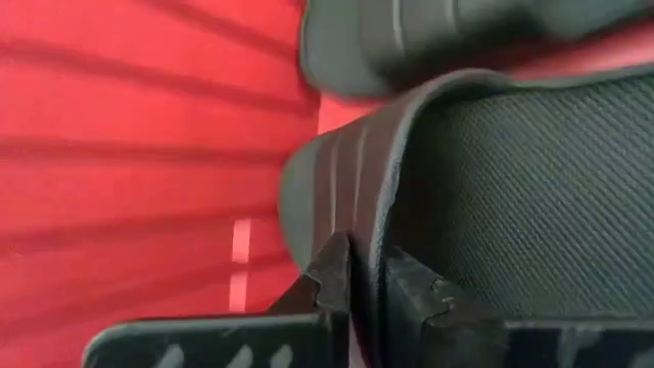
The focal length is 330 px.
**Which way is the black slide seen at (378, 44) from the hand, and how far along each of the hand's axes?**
It needs 1.3cm right, 6.6cm up and 7.3cm forward.

